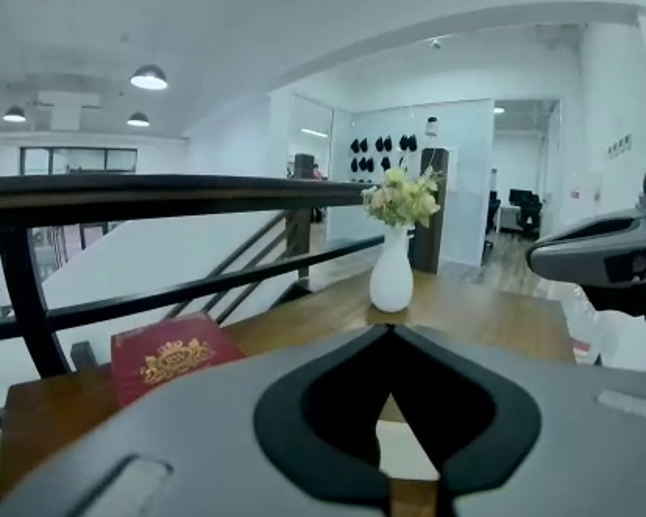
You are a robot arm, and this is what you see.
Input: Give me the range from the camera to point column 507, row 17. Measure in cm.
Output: Somewhere near 63.4 cm.
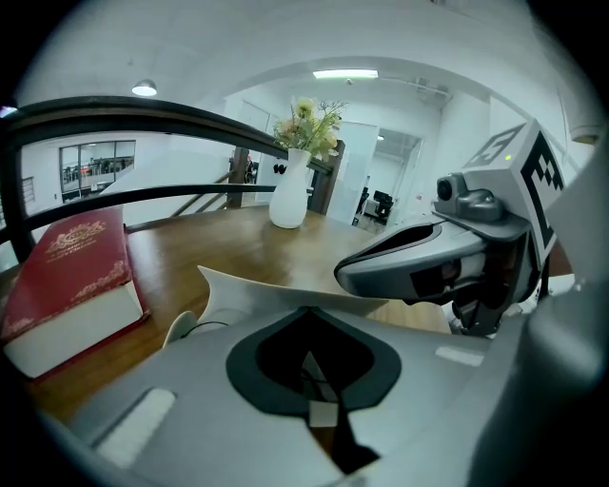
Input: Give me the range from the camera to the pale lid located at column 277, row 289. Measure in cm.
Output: Somewhere near 11.8 cm.
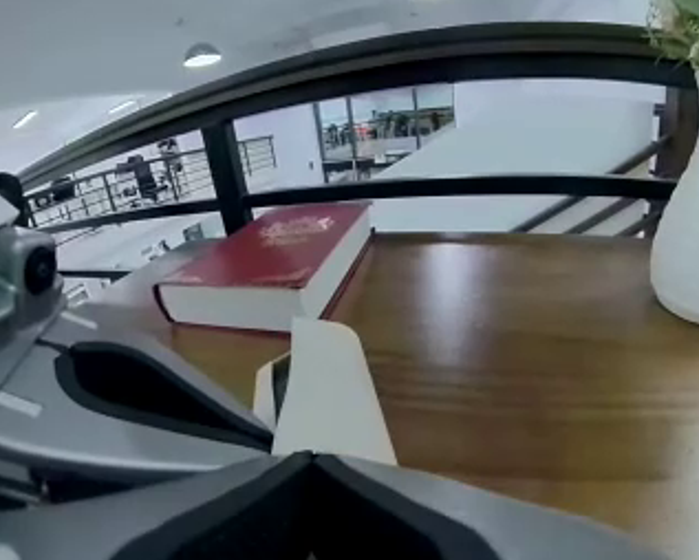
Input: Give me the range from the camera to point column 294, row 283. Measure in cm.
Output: Somewhere near 26.1 cm.
